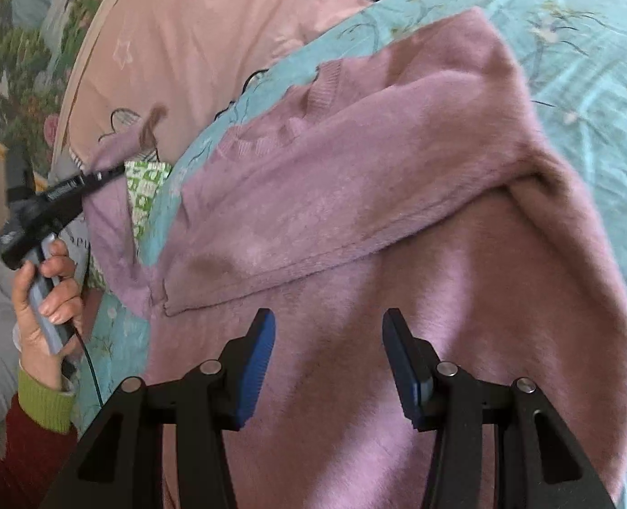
nearer the camera? pixel (410, 25) or pixel (264, 100)
Pixel (410, 25)
nearer the camera? pixel (385, 89) or pixel (497, 209)
Pixel (497, 209)
nearer the camera? pixel (331, 120) or pixel (474, 306)
Pixel (474, 306)
How far from pixel (410, 25) is pixel (331, 120) in cm? Roughly is fine. Spell it out.
Fifteen centimetres
If I'm looking through this camera, how far away is pixel (520, 133) in cm? Roughly is fine. Spell it out.
Ten centimetres
